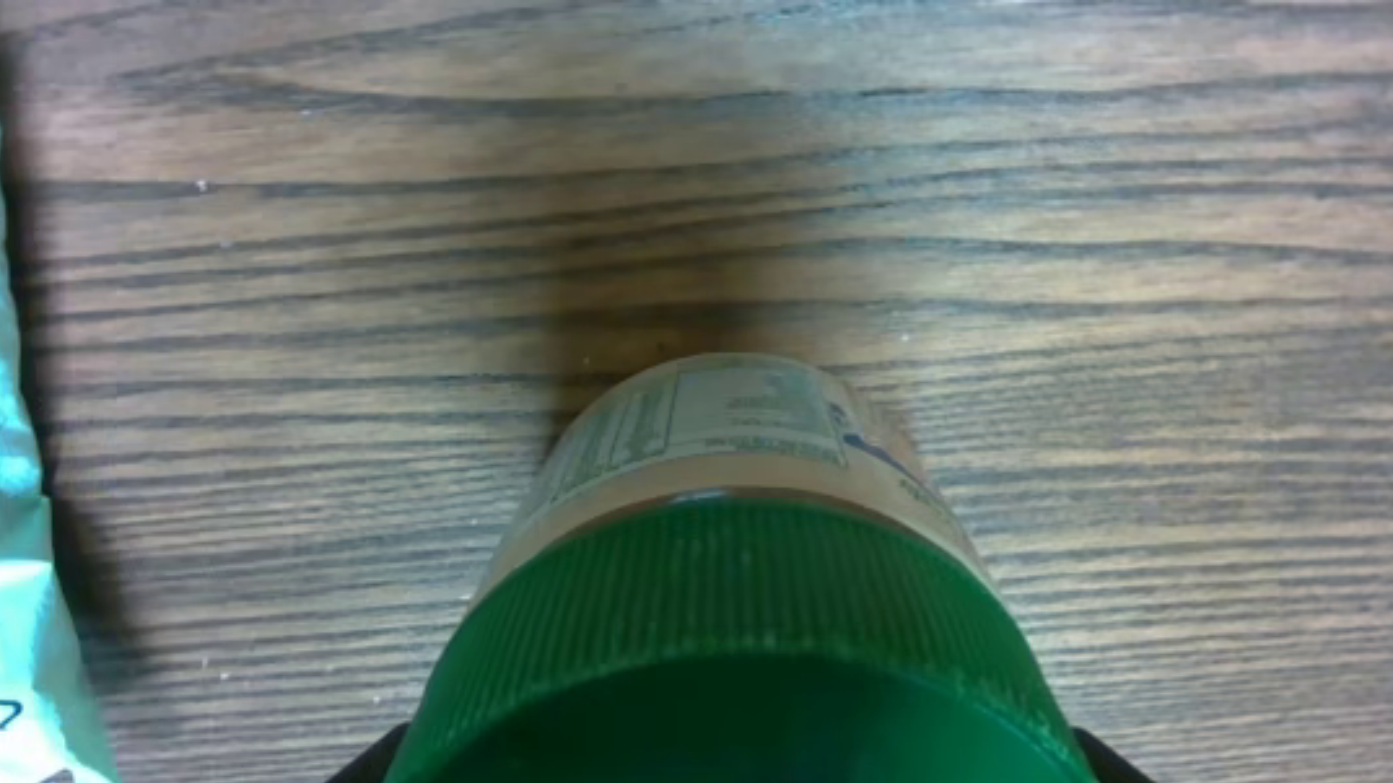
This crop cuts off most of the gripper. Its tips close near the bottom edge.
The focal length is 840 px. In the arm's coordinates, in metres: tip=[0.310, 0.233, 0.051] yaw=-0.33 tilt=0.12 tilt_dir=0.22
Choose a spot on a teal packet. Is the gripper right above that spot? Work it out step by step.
Teal packet: at (29, 735)
Going straight down, the gripper lands at: (741, 543)
Gap right in the picture ≈ -0.110 m
Gap up in the picture ≈ -0.016 m
Picture right, in the arm's axes = (cos(yaw), sin(yaw)) = (cos(-0.33), sin(-0.33)) = (0.946, -0.324)
Picture up, in the arm's axes = (-sin(yaw), cos(yaw)) = (0.324, 0.946)
Move = gap right × picture right + gap up × picture up = -0.110 × (0.946, -0.324) + (-0.016) × (0.324, 0.946) = (-0.109, 0.021) m
Goal = tip + move = (0.310, 0.233) + (-0.109, 0.021) = (0.201, 0.254) m
Length of the move = √((-0.109)² + 0.021²) = 0.111 m
Lined up (within 0.02 m)? 0.111 ≥ 0.02, so no
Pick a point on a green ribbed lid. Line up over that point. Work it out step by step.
Green ribbed lid: at (738, 735)
Going straight down, the gripper lands at: (741, 543)
Gap right in the picture ≈ -0.005 m
Gap up in the picture ≈ 0.027 m, after correcting for the viewing angle (in raw pixels, the point is below the landing spot)
Picture right, in the arm's axes = (cos(yaw), sin(yaw)) = (cos(-0.33), sin(-0.33)) = (0.946, -0.324)
Picture up, in the arm's axes = (-sin(yaw), cos(yaw)) = (0.324, 0.946)
Move = gap right × picture right + gap up × picture up = -0.005 × (0.946, -0.324) + 0.027 × (0.324, 0.946) = (0.004, 0.027) m
Goal = tip + move = (0.310, 0.233) + (0.004, 0.027) = (0.314, 0.260) m
Length of the move = √(0.004² + 0.027²) = 0.027 m
Lined up before moving (within 0.02 m)? 0.027 ≥ 0.02, so no
